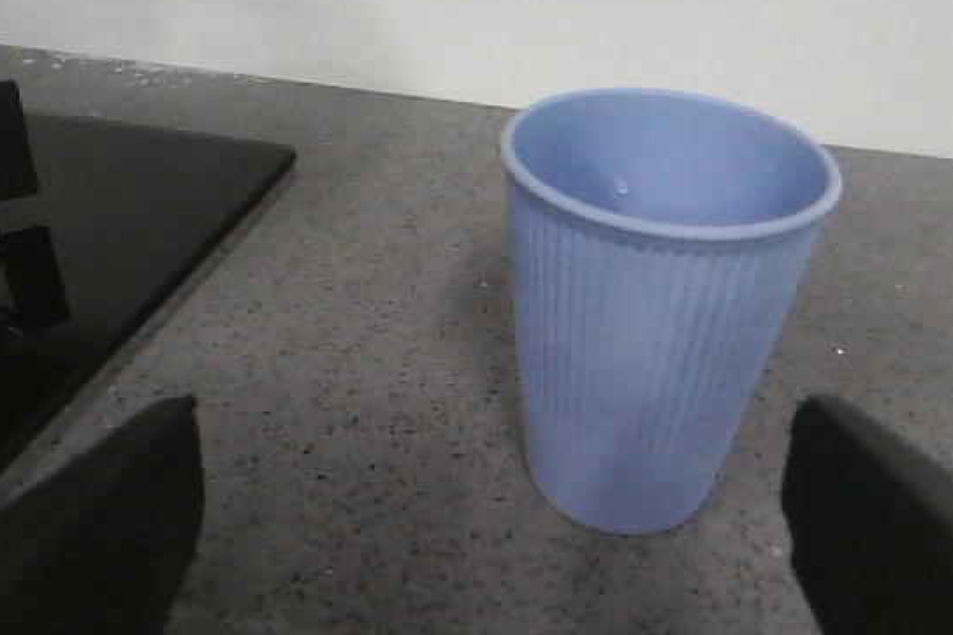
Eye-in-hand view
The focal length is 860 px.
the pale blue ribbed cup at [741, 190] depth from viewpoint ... 23.7 cm
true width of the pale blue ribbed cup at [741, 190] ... 6.8 cm
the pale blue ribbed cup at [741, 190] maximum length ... 11.9 cm
